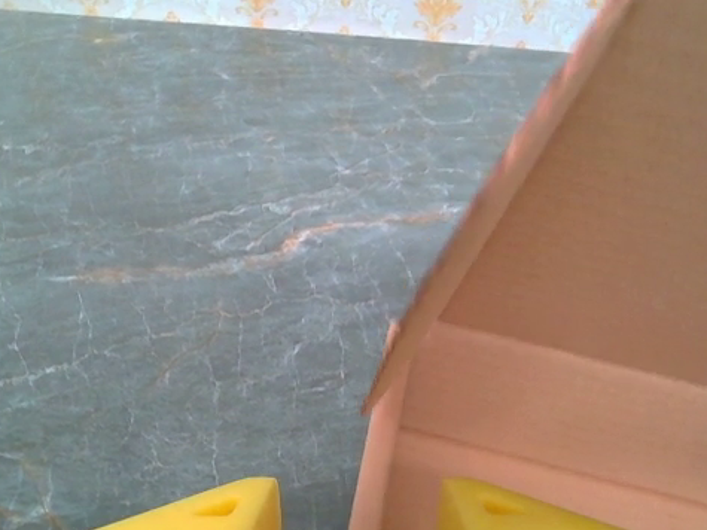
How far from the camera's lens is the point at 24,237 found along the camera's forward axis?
253 millimetres

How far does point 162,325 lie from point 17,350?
0.165 feet

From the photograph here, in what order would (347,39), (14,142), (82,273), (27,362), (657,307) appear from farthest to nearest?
(347,39) → (14,142) → (82,273) → (27,362) → (657,307)

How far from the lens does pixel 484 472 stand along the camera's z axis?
0.17 metres

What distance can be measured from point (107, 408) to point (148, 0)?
406 millimetres

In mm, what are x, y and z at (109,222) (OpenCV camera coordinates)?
(-110, -19, 264)

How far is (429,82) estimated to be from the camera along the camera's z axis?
0.41 m

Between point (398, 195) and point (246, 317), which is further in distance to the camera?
point (398, 195)

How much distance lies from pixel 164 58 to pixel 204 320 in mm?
271

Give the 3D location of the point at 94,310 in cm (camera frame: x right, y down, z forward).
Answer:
(-9.8, 1.7, 22.1)

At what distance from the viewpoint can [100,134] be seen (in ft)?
1.07

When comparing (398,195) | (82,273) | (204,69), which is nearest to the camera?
(82,273)

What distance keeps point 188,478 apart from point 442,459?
75mm

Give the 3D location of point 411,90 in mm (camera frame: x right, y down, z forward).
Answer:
(39, -116, 395)

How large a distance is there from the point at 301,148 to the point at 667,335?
0.23 meters

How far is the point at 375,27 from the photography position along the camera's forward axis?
47.7 cm

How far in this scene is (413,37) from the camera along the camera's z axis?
18.81 inches

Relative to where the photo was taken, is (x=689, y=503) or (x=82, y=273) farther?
(x=82, y=273)

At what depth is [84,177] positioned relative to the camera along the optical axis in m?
0.29

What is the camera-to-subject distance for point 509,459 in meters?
0.17

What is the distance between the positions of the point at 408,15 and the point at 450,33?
0.119ft

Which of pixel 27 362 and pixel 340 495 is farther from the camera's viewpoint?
pixel 27 362

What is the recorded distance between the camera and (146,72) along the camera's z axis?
0.40m
